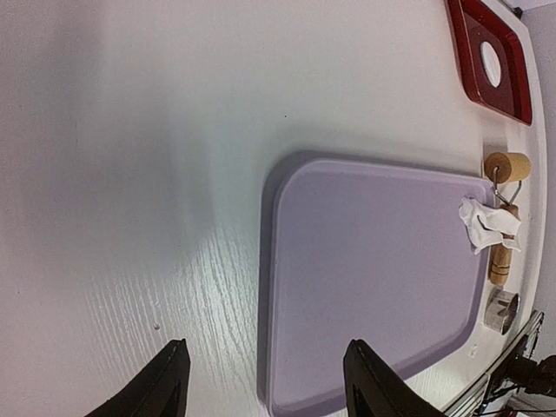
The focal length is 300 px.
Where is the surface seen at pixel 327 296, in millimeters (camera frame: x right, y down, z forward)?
(44, 71, 215)

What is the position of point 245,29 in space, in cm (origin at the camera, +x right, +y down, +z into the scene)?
(-1.7, -11.6, 17.5)

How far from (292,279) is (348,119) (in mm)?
125

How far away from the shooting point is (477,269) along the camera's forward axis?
0.315 meters

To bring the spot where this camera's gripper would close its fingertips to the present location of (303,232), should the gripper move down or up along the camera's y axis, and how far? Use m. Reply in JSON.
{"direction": "up", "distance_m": 0.032}

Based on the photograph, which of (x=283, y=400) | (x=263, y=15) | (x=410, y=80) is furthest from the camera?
(x=410, y=80)

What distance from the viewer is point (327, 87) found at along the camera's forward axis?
0.203 m

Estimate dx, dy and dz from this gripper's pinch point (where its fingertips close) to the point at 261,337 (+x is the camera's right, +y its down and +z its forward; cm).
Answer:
(-0.7, 4.5, 10.4)

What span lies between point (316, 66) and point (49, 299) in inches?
9.39

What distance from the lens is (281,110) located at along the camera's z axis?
19.0cm

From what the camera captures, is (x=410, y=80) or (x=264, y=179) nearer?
(x=264, y=179)

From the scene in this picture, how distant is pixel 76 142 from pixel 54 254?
6.7cm

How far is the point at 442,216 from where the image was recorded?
269 millimetres

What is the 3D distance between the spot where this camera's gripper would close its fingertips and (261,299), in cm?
10.3

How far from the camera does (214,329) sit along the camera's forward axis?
183 millimetres

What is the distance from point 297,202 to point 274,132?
0.049 metres

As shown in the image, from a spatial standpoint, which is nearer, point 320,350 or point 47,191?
point 47,191

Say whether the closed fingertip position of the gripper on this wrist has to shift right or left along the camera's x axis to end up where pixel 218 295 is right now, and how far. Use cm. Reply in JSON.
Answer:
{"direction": "left", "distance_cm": 3.4}

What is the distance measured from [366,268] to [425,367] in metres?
0.183

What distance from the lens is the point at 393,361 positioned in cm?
26.1

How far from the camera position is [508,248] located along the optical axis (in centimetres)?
31.3

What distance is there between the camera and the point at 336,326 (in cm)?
22.2

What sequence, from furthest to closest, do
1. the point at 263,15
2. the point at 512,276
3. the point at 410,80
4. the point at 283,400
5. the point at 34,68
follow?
1. the point at 512,276
2. the point at 410,80
3. the point at 283,400
4. the point at 263,15
5. the point at 34,68

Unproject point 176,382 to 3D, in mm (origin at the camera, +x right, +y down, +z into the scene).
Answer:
(-30, 57, 79)

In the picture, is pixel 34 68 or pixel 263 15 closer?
pixel 34 68

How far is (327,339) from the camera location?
21.9 centimetres

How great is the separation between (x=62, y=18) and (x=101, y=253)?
0.486 ft
